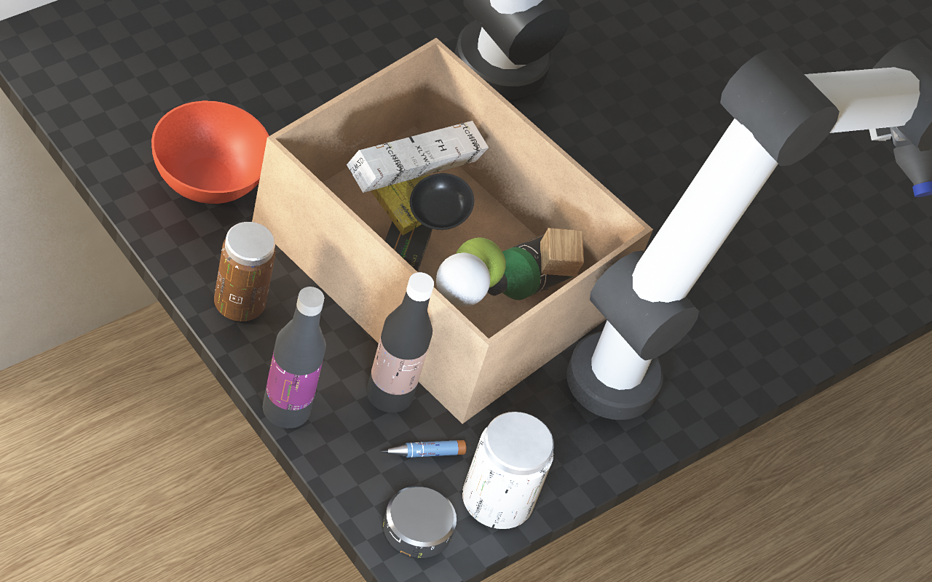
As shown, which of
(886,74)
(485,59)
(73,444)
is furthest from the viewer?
(73,444)

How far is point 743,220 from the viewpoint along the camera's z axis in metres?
3.099

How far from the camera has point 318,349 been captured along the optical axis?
8.674 ft

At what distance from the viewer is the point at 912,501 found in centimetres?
393.8

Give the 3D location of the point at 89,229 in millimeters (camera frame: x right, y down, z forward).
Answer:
(-605, -99, 3589)

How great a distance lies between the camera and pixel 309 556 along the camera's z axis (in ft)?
11.947

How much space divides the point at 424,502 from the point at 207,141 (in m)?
0.620

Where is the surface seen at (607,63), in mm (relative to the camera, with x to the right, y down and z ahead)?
(205, -329, 3234)

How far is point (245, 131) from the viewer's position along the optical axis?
297.4 cm

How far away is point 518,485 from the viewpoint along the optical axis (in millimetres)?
2637

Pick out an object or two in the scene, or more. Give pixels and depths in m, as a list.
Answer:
- bottle (296, 364): 2.643 m

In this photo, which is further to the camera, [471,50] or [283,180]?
[471,50]

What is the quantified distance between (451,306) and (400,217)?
23.2 centimetres

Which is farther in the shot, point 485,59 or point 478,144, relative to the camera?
point 485,59

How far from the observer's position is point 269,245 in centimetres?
275.0

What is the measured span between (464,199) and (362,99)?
0.615 ft

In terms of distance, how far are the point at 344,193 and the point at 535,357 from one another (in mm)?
364

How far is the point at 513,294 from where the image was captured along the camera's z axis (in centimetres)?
286.7
